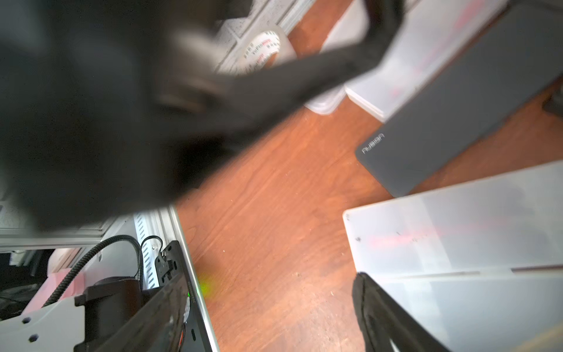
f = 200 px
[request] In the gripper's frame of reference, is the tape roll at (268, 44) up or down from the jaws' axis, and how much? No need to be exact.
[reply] up by 5 inches
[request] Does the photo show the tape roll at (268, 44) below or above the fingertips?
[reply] above
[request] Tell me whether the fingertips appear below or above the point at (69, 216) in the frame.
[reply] below
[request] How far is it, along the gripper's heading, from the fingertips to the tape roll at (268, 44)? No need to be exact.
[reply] 13 inches
